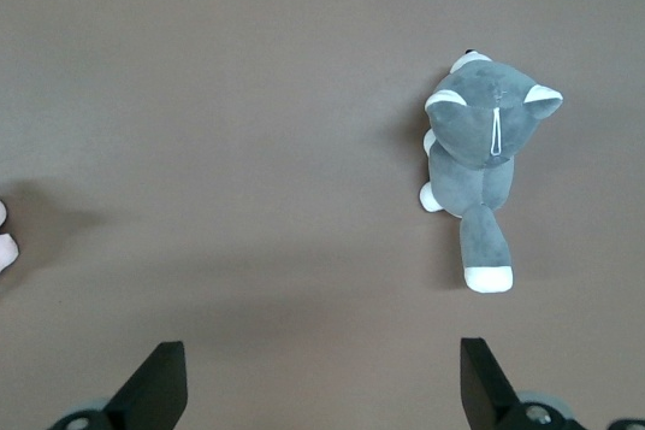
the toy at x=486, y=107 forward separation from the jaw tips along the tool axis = 31.7 cm.
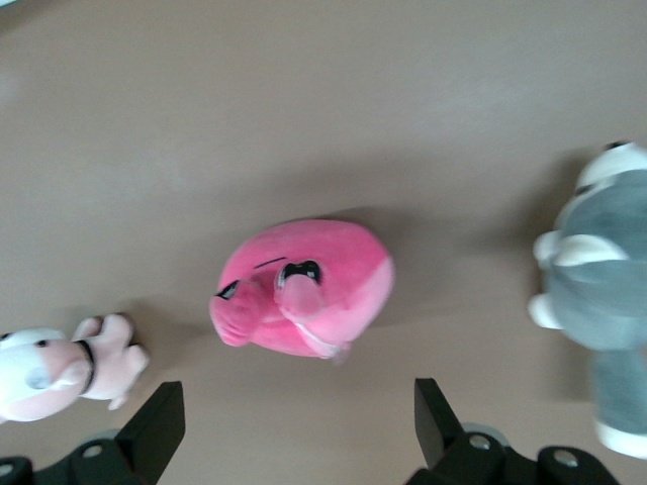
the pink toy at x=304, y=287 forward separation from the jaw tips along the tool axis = 13.6 cm.
